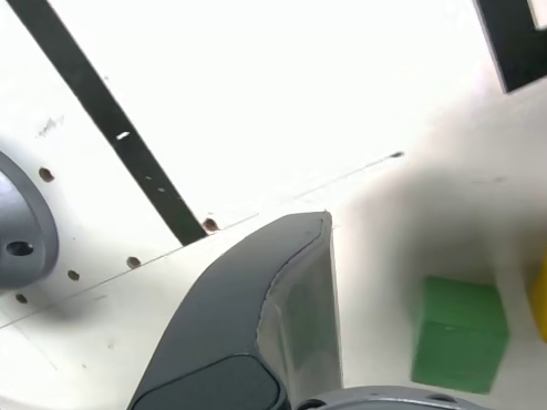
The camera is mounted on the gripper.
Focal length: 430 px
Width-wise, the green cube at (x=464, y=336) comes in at 3.9 cm.
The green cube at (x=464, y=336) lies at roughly 19.9 cm from the camera.
